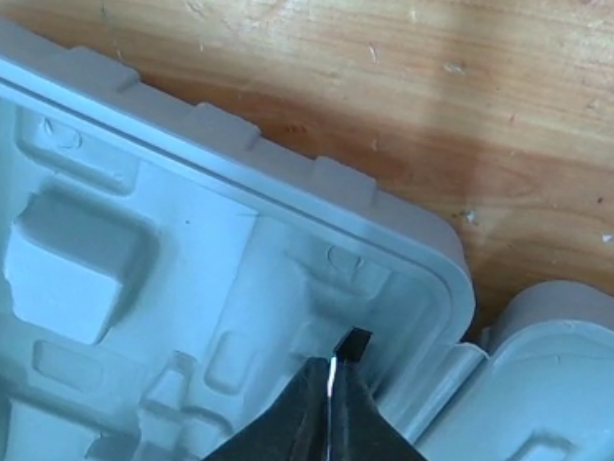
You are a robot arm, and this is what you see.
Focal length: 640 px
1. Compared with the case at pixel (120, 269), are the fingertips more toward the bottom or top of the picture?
bottom
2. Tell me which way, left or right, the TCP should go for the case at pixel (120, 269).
left
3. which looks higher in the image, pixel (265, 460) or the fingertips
the fingertips
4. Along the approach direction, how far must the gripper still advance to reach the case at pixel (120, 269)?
1.7 centimeters
